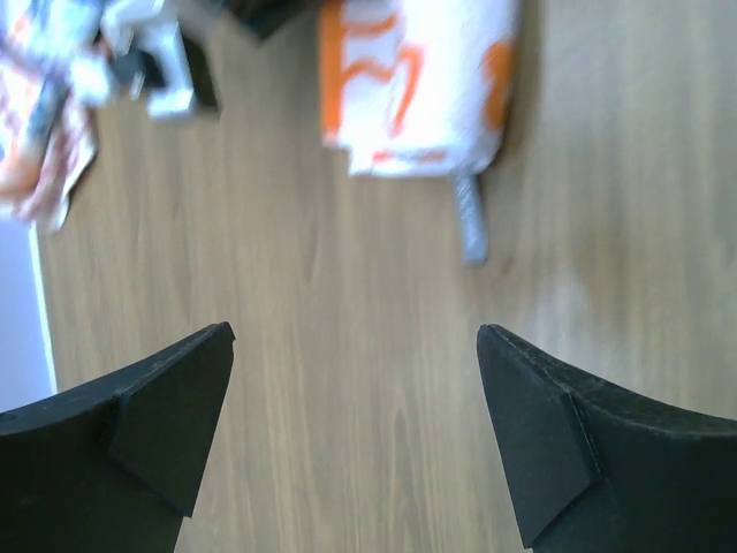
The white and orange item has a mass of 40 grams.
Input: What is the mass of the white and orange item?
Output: 40 grams.
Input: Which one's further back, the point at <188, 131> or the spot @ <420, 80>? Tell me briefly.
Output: That would be the point at <188, 131>.
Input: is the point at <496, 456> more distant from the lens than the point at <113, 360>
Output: no
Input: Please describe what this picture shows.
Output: The picture shows a blurry view of a wood-grain surface between two dark gripper fingers, with a white and orange item bearing a small grey strip at the top and a cluster of patterned and pale items at the upper left.
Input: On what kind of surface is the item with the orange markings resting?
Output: On a wood-grain surface.
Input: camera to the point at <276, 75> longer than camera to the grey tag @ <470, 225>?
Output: yes
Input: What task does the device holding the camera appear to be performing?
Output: It appears to be reaching with an open gripper over a table to handle an object.
